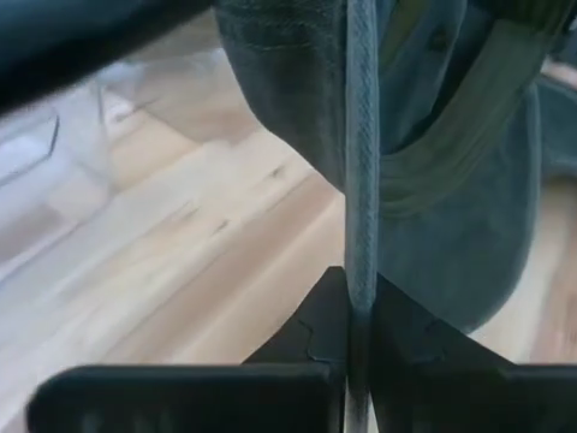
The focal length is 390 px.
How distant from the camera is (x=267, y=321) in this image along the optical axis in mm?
256

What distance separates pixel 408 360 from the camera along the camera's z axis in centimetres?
6.2

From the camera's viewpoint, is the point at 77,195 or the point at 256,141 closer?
the point at 77,195

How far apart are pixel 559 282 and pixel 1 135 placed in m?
0.483

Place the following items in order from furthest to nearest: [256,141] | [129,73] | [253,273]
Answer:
1. [129,73]
2. [256,141]
3. [253,273]

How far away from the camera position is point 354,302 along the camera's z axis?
85 millimetres

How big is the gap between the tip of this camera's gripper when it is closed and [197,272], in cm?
18.7

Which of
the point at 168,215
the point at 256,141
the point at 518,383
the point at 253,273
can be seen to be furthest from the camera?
the point at 256,141

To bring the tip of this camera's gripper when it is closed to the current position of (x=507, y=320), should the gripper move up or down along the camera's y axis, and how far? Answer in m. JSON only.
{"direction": "down", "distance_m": 0.056}

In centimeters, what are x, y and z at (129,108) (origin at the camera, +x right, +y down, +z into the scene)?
(-15.4, -10.5, 39.2)

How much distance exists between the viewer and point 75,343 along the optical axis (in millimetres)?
237

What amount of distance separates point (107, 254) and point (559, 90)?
1.599 ft

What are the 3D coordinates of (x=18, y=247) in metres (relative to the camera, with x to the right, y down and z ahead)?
(-0.182, 0.021, 0.277)

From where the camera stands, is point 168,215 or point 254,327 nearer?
point 254,327

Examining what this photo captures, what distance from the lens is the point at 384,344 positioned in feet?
0.244

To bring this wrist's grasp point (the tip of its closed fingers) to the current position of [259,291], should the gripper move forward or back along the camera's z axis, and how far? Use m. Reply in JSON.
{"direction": "forward", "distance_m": 0.162}

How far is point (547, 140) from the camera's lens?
39.1 centimetres

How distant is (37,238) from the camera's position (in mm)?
282

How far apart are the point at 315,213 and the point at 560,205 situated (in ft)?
0.821

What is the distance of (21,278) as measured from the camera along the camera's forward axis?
0.262 meters

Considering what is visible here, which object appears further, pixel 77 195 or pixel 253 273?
pixel 77 195

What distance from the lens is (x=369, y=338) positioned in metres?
0.085

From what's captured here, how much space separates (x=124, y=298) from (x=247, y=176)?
142mm

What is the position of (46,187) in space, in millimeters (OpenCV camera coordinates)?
(-187, -23, 315)

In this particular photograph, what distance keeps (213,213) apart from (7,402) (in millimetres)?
167

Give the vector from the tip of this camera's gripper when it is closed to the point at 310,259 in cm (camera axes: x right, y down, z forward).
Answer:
(-0.2, 1.2, 18.4)
